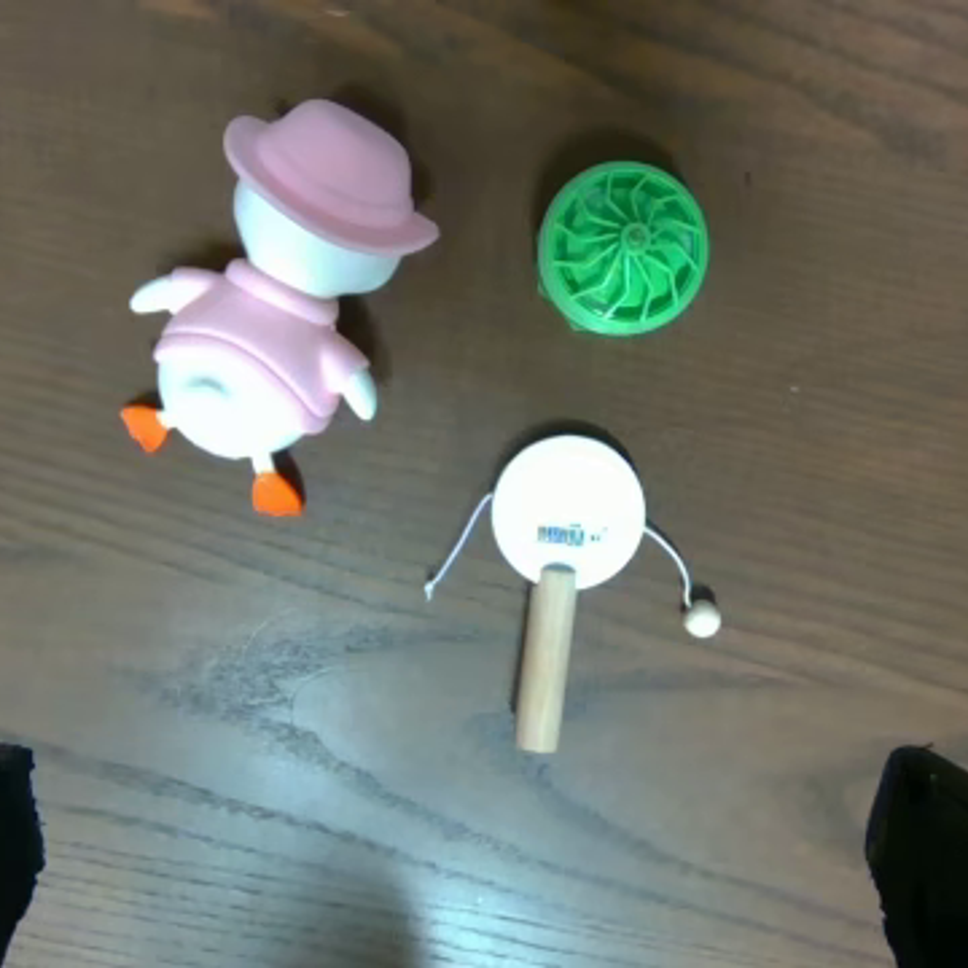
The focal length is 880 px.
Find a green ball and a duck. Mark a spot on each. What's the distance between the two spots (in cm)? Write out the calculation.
Green ball: at (622, 248), depth ≈ 25.6 cm
Duck: at (270, 350), depth ≈ 24.4 cm
Gap in the image plane ≈ 10.6 cm
Depth gap = 25.6 − 24.4 = 1.2 cm
Total distance = √(gap in the image plane² + depth gap²) = √(10.6² + 1.2²) = 10.7 cm
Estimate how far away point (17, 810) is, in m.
0.093
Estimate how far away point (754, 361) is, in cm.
29.2
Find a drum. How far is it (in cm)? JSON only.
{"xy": [557, 549], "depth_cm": 28.1}
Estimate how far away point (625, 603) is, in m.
0.296
